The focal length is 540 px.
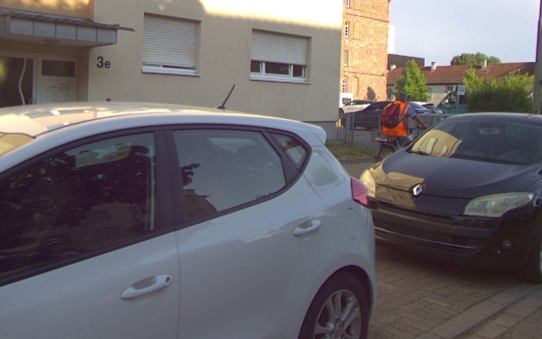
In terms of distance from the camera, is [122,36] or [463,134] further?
[122,36]

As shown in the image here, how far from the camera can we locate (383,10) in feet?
256

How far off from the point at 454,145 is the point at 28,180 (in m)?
5.65

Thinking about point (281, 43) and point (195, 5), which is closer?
point (195, 5)

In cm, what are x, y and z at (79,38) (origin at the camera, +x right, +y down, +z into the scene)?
(-380, -250, 1014)

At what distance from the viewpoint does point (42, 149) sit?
187 cm

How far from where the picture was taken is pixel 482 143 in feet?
23.6

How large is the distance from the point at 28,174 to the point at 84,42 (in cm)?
891

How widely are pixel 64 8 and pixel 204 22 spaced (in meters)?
3.68

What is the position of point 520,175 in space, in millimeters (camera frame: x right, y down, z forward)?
(2207, 32, 5172)

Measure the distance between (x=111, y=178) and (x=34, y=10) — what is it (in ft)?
28.6

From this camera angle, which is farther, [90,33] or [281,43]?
[281,43]

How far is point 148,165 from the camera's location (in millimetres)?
3738

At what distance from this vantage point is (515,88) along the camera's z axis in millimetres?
25641

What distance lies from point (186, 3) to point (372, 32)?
2652 inches

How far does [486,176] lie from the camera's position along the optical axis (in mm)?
5120

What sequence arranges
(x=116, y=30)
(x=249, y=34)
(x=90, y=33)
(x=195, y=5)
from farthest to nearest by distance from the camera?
(x=249, y=34) → (x=195, y=5) → (x=116, y=30) → (x=90, y=33)

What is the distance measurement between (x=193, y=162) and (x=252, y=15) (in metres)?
11.8

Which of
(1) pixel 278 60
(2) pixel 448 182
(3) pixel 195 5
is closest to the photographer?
(2) pixel 448 182

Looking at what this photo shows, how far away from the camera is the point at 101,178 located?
3550 mm

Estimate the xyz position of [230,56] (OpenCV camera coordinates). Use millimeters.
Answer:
(-1105, -2938, 14256)

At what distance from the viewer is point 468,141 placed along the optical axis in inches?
282

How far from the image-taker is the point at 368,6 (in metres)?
75.8
